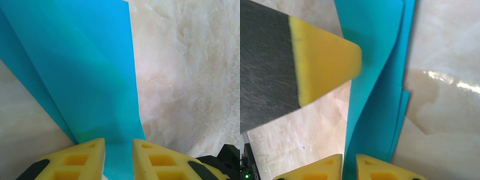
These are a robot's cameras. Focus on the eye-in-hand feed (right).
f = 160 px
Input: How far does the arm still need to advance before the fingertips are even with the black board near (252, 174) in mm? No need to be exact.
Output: About 157 mm.
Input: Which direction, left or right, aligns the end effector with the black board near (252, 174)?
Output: Left.
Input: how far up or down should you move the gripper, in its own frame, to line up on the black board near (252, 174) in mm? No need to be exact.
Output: 203 mm down.
